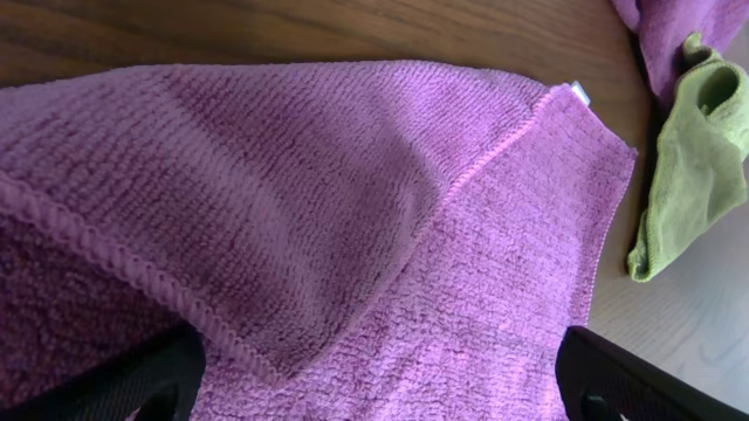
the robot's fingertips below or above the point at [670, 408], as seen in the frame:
Above.
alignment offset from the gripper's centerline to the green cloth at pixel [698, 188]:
274 millimeters to the right / 52 millimeters down.
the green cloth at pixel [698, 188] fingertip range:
359 millimeters.
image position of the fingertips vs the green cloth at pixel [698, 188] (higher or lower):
Lower.
